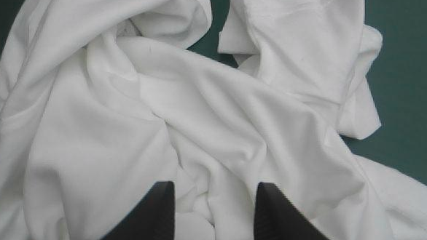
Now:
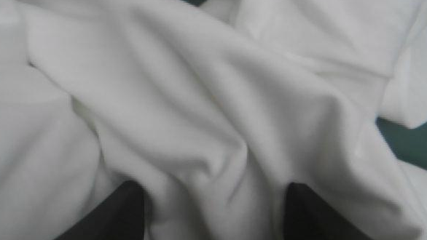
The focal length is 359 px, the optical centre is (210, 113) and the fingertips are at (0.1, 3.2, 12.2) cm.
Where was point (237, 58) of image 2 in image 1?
[260, 94]
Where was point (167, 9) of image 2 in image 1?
[223, 70]
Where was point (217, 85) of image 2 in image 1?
[250, 109]
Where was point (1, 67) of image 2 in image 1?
[131, 102]
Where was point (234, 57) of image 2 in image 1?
[259, 93]
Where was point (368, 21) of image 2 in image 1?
[325, 75]
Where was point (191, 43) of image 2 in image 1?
[235, 87]
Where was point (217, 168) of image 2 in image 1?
[250, 157]
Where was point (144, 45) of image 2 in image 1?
[209, 89]
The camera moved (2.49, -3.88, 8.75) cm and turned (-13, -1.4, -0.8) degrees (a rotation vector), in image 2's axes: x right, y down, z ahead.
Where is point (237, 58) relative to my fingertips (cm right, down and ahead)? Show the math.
Match in image 1: (260, 94)
Lens distortion: small
Corrected for the turn = (260, 94) rotated by (13, 1.4, 0.8) degrees = (272, 10)
Parallax in y = 10 - 58 = -48 px
Pixels from centre = 10 - 113 = -103 px
Depth = (focal length * move down - pixels from centre * move ahead) / parallax = (359 * (-3.88) - (-103) * 8.75) / (-48) = (-1392.92 - (-901.25)) / (-48) = -491.67 / (-48) = 10.2 cm
Right of the camera = (x - centre x) * depth / focal length = (237 - 210) * 10.2 / 359 = 0.8 cm
Down from the camera = (y - centre y) * depth / focal length = (58 - 113) * 10.2 / 359 = -1.6 cm
From the fingertips = (right, down, depth) - fingertips = (0.8, -1.6, 10.2) - (0.1, 3.2, 12.2) = (0.7, -4.8, -2.0) cm
Would closing now pinch that exact spot? no
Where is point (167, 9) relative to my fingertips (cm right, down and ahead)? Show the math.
Match in image 1: (223, 70)
Lens distortion: small
Corrected for the turn = (223, 70) rotated by (13, 1.4, 0.8) degrees = (234, -16)
Parallax in x = 234 - 167 = 67 px
Pixels from centre = 234 - 210 = 24 px
Depth = (focal length * move right - pixels from centre * move ahead) / parallax = (359 * 2.49 - 24 * 8.75) / 67 = (893.91 - 210) / 67 = 683.91 / 67 = 10.2 cm
Right of the camera = (x - centre x) * depth / focal length = (167 - 210) * 10.2 / 359 = -1.2 cm
Down from the camera = (y - centre y) * depth / focal length = (9 - 113) * 10.2 / 359 = -3.0 cm
From the fingertips = (right, down, depth) - fingertips = (-1.2, -3.0, 10.2) - (0.1, 3.2, 12.2) = (-1.3, -6.2, -2.0) cm
Would closing now pinch that exact spot? no
